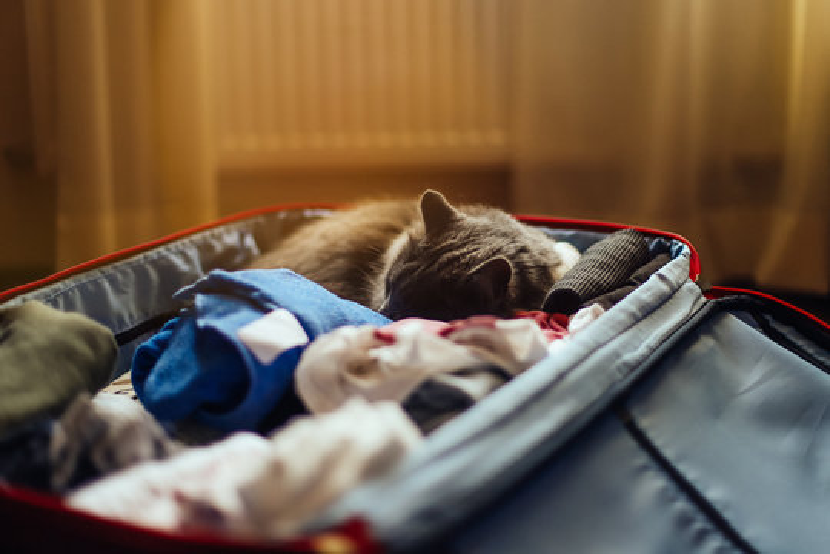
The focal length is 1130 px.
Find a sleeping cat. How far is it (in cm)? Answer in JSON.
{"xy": [426, 259], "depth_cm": 115.0}
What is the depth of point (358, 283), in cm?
125.4
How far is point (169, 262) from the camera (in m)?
1.234
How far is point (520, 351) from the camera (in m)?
0.883
